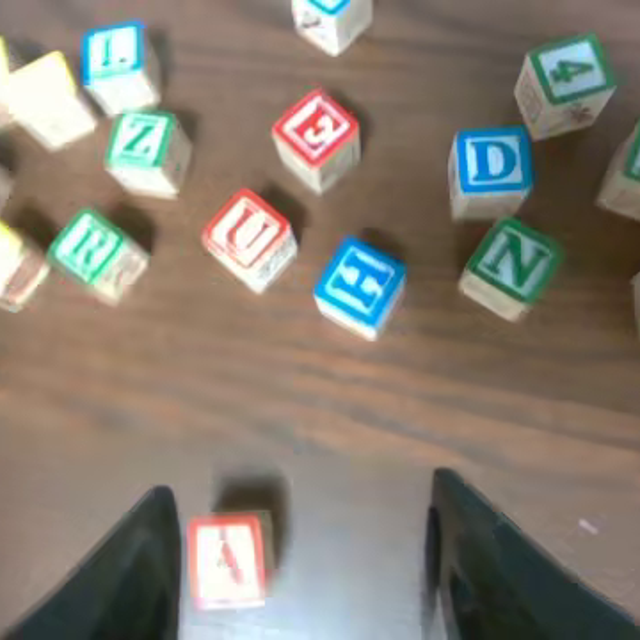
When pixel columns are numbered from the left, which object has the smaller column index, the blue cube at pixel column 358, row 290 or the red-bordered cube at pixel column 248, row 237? the red-bordered cube
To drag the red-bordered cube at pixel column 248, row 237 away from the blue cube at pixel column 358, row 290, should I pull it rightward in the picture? no
